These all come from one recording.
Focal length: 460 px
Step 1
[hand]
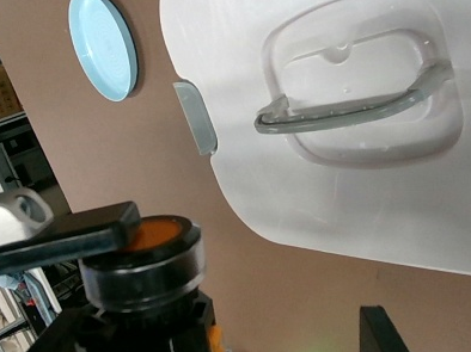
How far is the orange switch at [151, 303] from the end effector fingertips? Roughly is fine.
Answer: 3 cm
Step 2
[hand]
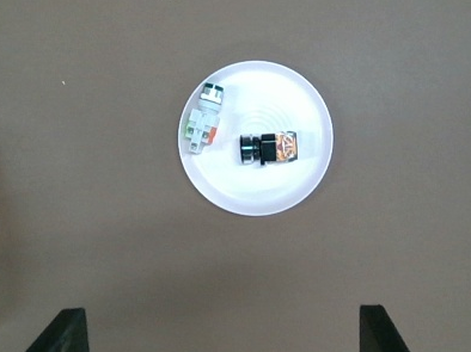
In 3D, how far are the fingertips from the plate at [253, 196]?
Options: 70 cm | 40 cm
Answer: 40 cm
